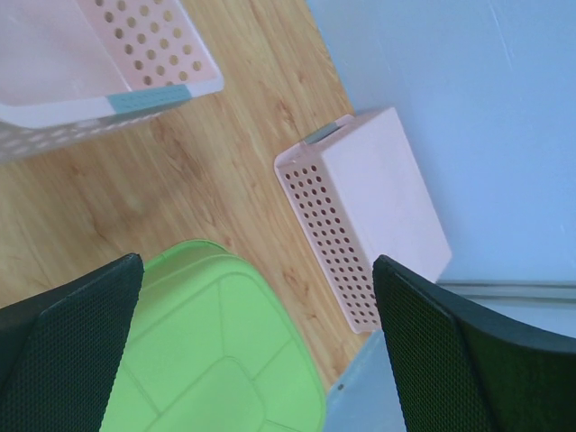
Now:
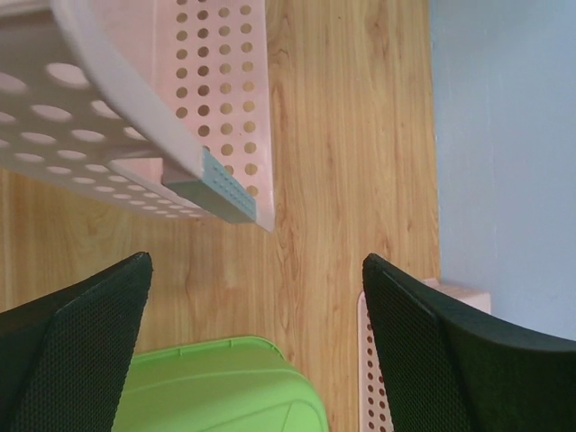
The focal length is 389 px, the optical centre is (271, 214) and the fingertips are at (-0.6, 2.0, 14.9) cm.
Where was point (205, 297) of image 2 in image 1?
[121, 231]
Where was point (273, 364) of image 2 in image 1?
[201, 256]
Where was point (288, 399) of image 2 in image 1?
[215, 278]
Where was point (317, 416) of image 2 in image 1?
[251, 279]
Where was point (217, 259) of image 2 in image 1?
[114, 195]
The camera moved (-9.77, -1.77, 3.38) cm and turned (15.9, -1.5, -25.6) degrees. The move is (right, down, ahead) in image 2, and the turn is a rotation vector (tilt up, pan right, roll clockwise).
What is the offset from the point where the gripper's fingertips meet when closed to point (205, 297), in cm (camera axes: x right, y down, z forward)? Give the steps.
In image 1: (121, 231)
Lens distortion: small
Without the rotation = (121, 231) rotated by (-15.9, 1.5, 25.6) degrees = (112, 271)
Disparity in x = 112 − 205 = -93 px
Pixels from centre = 112 − 271 = -159 px
Depth = (focal length × move right − pixels from centre × move ahead) ÷ disparity = (389 × (-9.77) − (-159) × 3.38) ÷ (-93) = (-3800.53 − (-537.42)) ÷ (-93) = -3263.11 ÷ (-93) = 35.1 cm
Right of the camera = (x − centre x) × depth ÷ focal length = (205 − 271) × 35.1 ÷ 389 = -6.0 cm
Down from the camera = (y − centre y) × depth ÷ focal length = (297 − 214) × 35.1 ÷ 389 = 7.5 cm
Offset = (right, down, depth) − fingertips = (-6.0, 7.5, 35.1) − (-0.6, 2.0, 14.9) = (-5.4, 5.5, 20.2) cm
If I closed now, would that point be between the fingertips? no
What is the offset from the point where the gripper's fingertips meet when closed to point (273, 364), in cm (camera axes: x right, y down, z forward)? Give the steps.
In image 1: (201, 256)
Lens distortion: small
Without the rotation = (201, 256) rotated by (-15.9, 1.5, 25.6) degrees = (171, 332)
Disparity in x = 171 − 273 = -102 px
Pixels from centre = 171 − 271 = -100 px
Depth = (focal length × move right − pixels from centre × move ahead) ÷ disparity = (389 × (-9.77) − (-100) × 3.38) ÷ (-102) = (-3800.53 − (-338)) ÷ (-102) = -3462.53 ÷ (-102) = 33.9 cm
Right of the camera = (x − centre x) × depth ÷ focal length = (273 − 271) × 33.9 ÷ 389 = 0.2 cm
Down from the camera = (y − centre y) × depth ÷ focal length = (364 − 214) × 33.9 ÷ 389 = 13.1 cm
Offset = (right, down, depth) − fingertips = (0.2, 13.1, 33.9) − (-0.6, 2.0, 14.9) = (0.8, 11.1, 19.0) cm
If I closed now, would that point be between the fingertips? no
